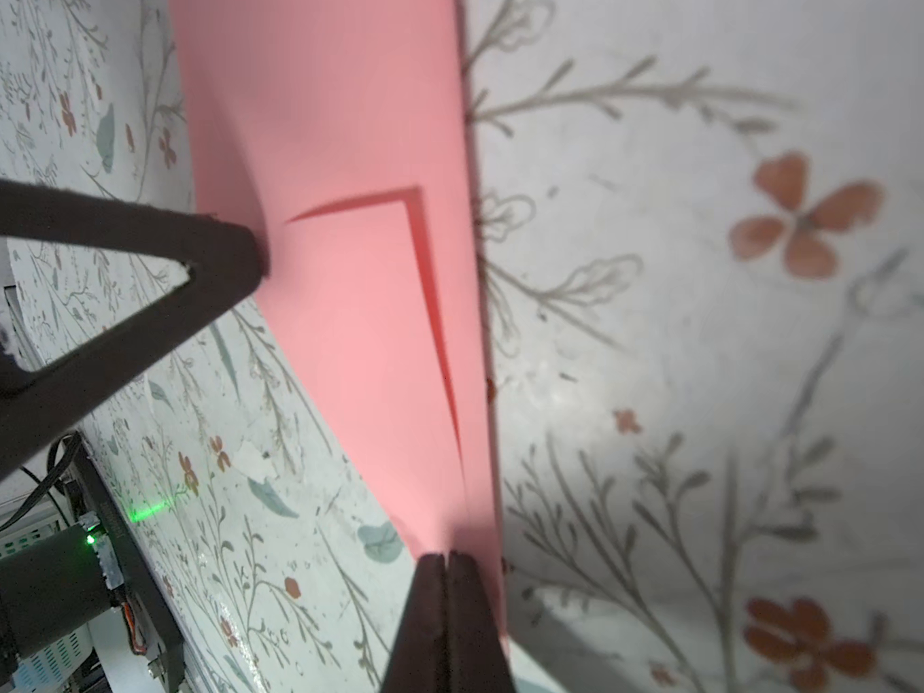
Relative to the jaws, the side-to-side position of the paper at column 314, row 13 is 0.9 inches left.
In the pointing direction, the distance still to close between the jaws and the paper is 1.6 inches.
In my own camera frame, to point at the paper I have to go up.
